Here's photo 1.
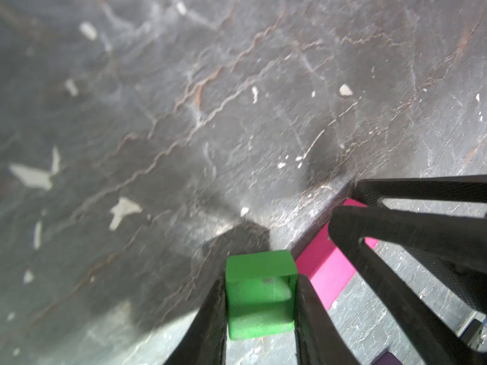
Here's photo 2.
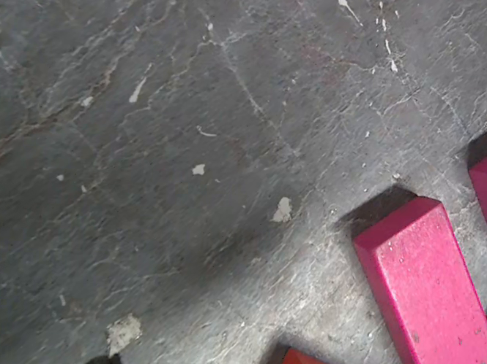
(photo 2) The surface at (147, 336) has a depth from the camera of 15.0cm.
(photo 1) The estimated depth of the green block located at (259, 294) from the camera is 8.0cm.
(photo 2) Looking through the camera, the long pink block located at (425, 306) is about 15.1cm away.
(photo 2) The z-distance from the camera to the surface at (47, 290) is 14.4cm.
